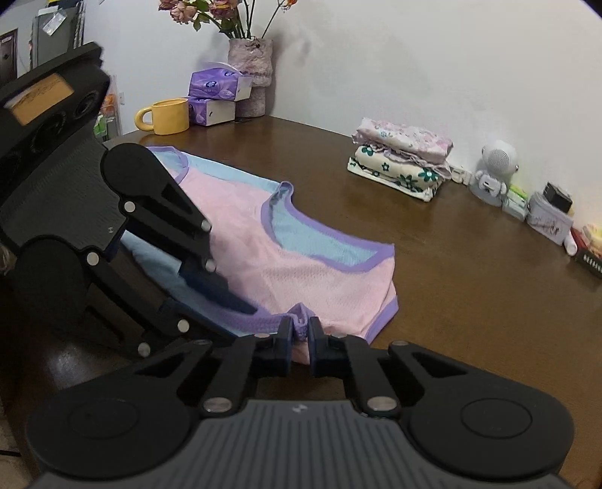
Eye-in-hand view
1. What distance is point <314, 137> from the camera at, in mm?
627 mm or so.
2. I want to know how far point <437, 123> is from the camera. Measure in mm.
Around 537 mm.
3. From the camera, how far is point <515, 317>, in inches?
The camera is 9.7 in from point <515, 317>.
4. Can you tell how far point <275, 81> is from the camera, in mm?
Around 726 mm.
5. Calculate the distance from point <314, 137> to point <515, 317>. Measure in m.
0.560 m or so.
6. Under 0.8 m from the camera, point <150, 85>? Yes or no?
No.
